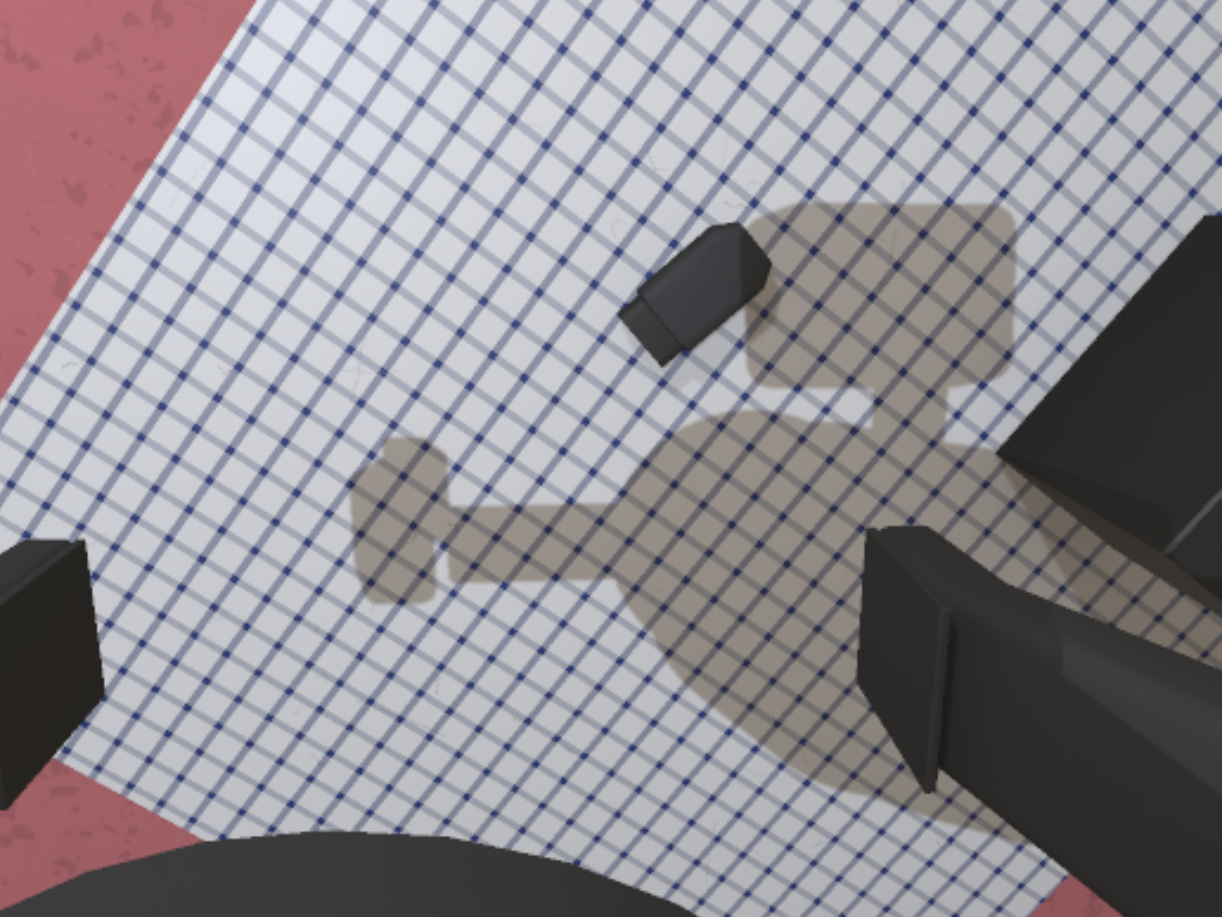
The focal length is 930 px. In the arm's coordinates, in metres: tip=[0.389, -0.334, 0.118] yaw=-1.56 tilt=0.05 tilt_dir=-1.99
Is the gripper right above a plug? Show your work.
Plug: at (697, 292)
Where the gripper would land: (491, 387)
Error right in the picture ≈ 0.055 m
Error up in the picture ≈ 0.026 m
Picture right, in the arm's axes = (cos(yaw), sin(yaw)) = (cos(-1.56), sin(-1.56)) = (0.011, -1.000)
Picture up, in the arm's axes = (-sin(yaw), cos(yaw)) = (1.000, 0.011)
Move = error right * picture right + error up * picture up = 0.055 * (0.011, -1.000) + 0.026 * (1.000, 0.011) = (0.027, -0.055) m
Goal = tip + move = (0.389, -0.334) + (0.027, -0.055) = (0.416, -0.389) m
Distance to move = sqrt(0.027^2 + (-0.055)^2) = 0.061 m
Lined up (within 0.02 m)? 0.061 >= 0.02, so no
